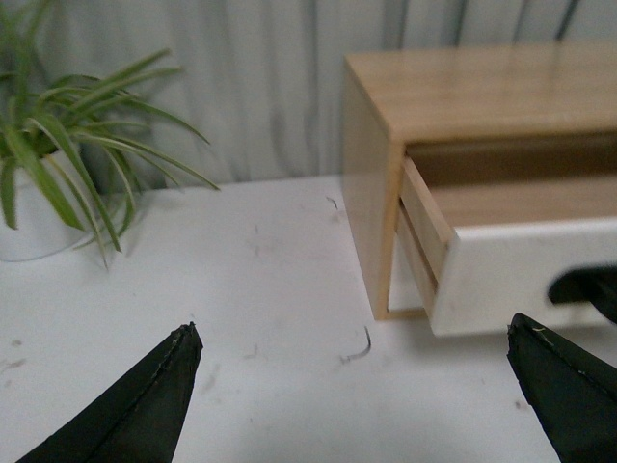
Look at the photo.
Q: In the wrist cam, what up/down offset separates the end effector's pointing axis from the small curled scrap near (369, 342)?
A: 20.6 centimetres down.
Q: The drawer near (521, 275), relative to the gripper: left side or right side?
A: Right.
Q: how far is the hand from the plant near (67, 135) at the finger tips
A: 44.3 centimetres.
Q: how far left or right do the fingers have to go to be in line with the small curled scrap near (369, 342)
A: 5.1 centimetres right.
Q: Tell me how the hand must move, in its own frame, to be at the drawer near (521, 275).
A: 10.8 centimetres right, 5.4 centimetres down, 9.4 centimetres forward.
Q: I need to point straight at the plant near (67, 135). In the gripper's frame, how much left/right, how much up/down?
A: 27.4 centimetres left, 4.4 centimetres down.
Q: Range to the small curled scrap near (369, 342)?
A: 37.3 centimetres.
